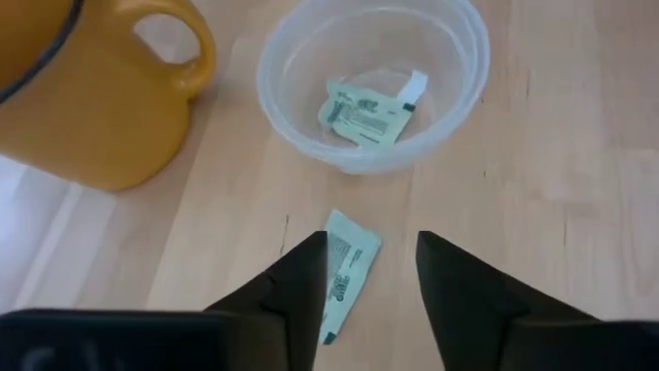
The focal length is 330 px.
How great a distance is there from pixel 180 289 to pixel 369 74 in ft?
0.550

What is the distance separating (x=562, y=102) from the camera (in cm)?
18.2

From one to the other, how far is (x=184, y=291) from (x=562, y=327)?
0.189 metres

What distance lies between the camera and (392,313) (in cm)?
16.2

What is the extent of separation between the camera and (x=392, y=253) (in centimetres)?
17.2

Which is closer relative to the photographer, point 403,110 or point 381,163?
point 381,163

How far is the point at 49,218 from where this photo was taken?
0.741 ft

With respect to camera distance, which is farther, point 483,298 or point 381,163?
point 381,163

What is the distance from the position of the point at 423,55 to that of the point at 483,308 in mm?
158

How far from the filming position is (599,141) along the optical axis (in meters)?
0.171

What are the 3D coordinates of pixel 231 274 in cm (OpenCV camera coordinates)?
(-5.7, 4.8, 18.6)

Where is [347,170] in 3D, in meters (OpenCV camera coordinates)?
(0.009, -0.011, 0.191)

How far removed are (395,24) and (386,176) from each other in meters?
0.083

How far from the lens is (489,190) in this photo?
17.4cm

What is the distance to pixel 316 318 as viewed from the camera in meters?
0.086

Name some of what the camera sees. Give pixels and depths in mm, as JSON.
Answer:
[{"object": "pale green packet", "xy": [360, 113], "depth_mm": 197}]

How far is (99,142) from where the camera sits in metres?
0.175

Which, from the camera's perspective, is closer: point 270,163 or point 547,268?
point 547,268
